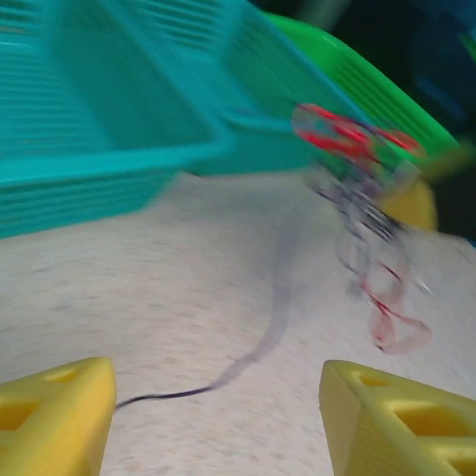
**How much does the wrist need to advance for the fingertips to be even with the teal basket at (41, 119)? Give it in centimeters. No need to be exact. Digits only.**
33

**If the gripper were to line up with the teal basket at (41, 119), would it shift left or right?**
left

